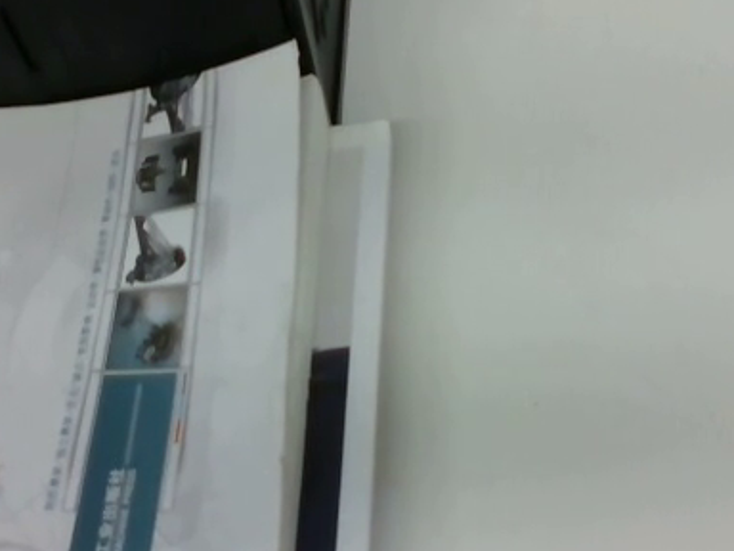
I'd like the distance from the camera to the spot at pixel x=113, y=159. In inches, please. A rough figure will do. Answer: In camera coordinates, the spot at pixel x=113, y=159 has a depth of 14 in.
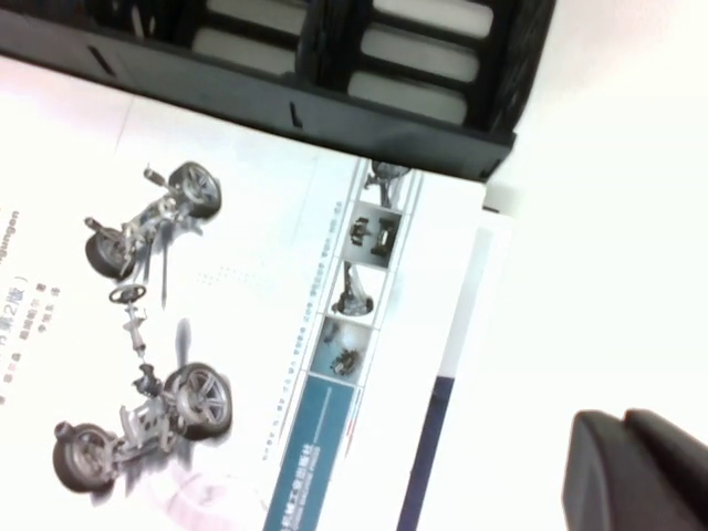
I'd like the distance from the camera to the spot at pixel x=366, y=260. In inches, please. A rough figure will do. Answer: In camera coordinates, the spot at pixel x=366, y=260 has a depth of 12 in.
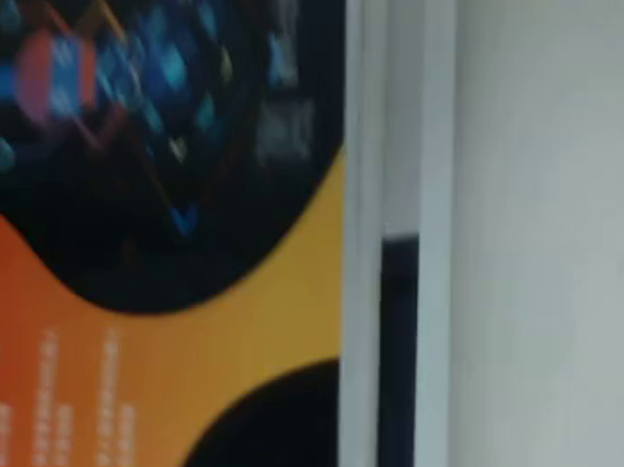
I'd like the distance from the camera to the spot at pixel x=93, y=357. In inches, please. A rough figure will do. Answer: In camera coordinates, the spot at pixel x=93, y=357 has a depth of 11 in.
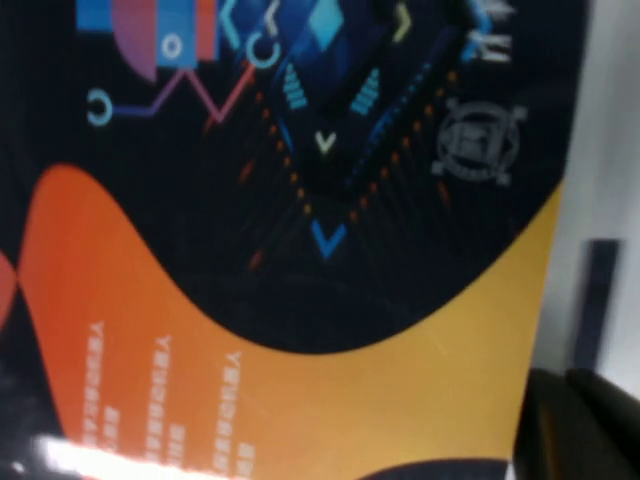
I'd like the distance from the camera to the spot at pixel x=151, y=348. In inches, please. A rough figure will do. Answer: In camera coordinates, the spot at pixel x=151, y=348 has a depth of 5 in.
